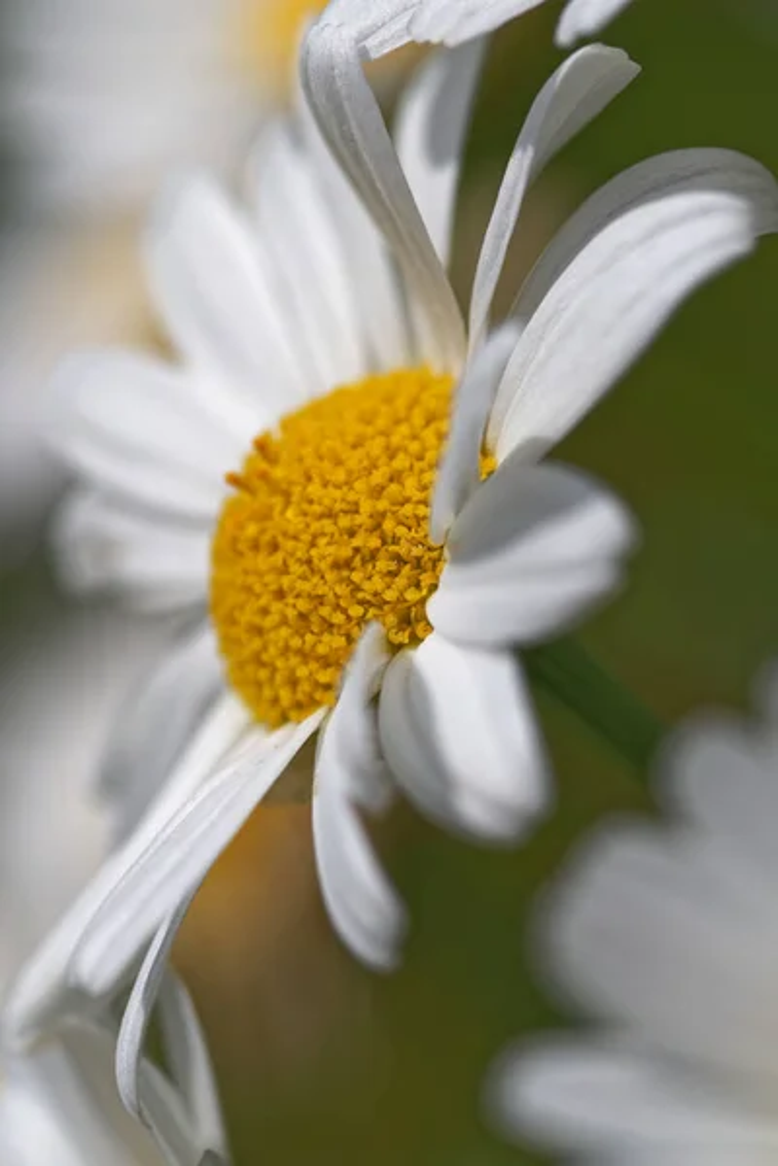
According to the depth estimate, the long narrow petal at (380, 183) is 5 inches from the camera.
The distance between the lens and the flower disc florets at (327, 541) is 5 inches.
